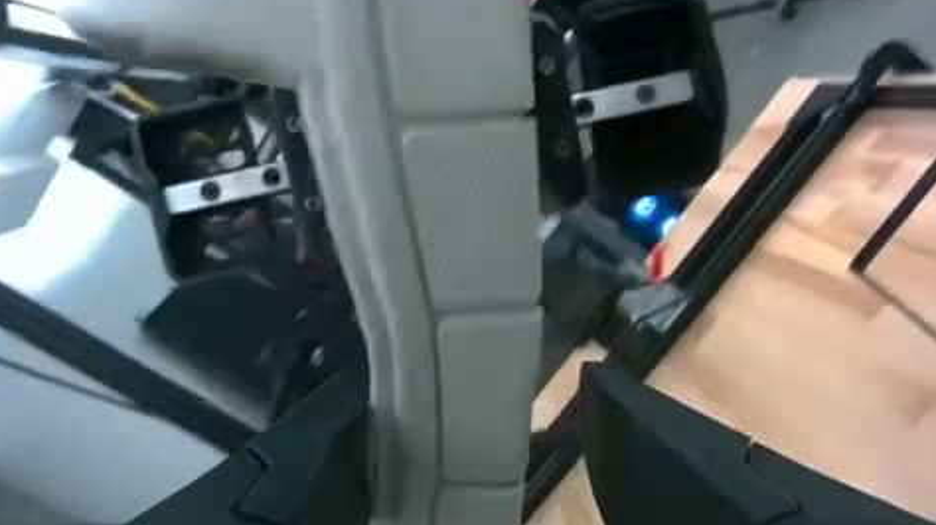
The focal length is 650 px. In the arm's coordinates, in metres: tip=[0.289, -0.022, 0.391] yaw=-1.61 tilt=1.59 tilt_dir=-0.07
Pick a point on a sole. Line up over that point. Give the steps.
Sole: pixel (439, 401)
Spot straight below the gripper: below the picture
Error right in the picture: about 0.000 m
Error up in the picture: about -0.015 m (measured in the arm's xy plane; from this camera angle, the point appears above the landing spot)
Picture right, in the arm's axes = (cos(yaw), sin(yaw)) = (cos(-1.61), sin(-1.61)) = (-0.039, -0.999)
Picture up, in the arm's axes = (-sin(yaw), cos(yaw)) = (0.999, -0.039)
Move = error right * picture right + error up * picture up = 0.000 * (-0.039, -0.999) + (-0.015) * (0.999, -0.039) = (-0.015, 0.001) m
Target = tip + move = (0.289, -0.022) + (-0.015, 0.001) = (0.274, -0.021) m
Distance to move = sqrt((-0.015)^2 + 0.001^2) = 0.015 m
Lined up already (within 0.02 m)? 0.015 < 0.02, so yes
